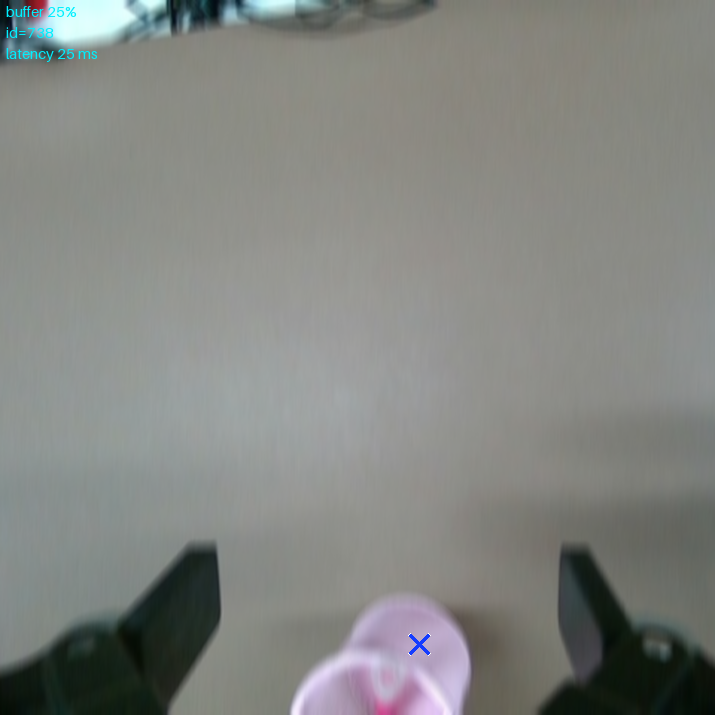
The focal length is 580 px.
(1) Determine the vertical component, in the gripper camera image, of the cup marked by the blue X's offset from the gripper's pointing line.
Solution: 11.2cm down
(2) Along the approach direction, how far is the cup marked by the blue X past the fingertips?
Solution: 15.5cm
